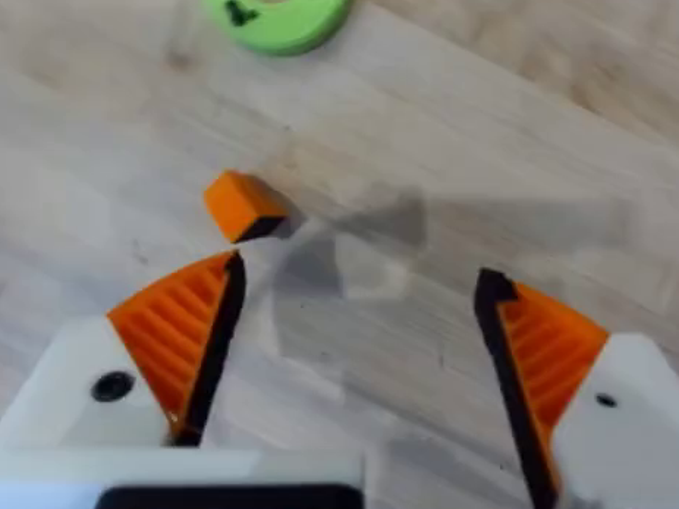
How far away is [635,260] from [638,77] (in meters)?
0.113

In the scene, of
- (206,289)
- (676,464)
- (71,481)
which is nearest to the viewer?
(71,481)

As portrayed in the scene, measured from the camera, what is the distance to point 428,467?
347mm

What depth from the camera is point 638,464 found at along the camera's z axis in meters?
0.139

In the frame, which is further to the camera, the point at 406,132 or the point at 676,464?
the point at 406,132

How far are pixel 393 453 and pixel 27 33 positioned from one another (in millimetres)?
357

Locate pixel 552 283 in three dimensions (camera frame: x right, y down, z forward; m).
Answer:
(0.133, 0.018, 0.333)

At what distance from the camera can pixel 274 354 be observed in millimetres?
347

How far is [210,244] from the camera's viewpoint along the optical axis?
34.5 centimetres

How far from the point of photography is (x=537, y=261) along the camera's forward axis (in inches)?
13.12

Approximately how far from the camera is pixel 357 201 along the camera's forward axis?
0.338 m

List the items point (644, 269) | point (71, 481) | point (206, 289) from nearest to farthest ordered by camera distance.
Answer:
point (71, 481)
point (206, 289)
point (644, 269)

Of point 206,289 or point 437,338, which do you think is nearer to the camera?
point 206,289

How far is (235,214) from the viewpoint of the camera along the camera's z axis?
287 millimetres

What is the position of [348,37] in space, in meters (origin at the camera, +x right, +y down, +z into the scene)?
(0.006, -0.135, 0.332)

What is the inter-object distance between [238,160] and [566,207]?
20.8 centimetres

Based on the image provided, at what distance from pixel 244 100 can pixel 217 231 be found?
0.084 meters

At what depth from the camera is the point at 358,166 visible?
1.103 feet

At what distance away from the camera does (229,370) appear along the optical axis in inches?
13.77

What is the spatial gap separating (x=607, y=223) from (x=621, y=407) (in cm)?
20.5

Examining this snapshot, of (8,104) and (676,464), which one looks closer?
(676,464)

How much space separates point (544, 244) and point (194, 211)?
0.728 feet

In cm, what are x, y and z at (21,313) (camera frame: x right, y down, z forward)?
(-20.7, 3.8, 35.5)
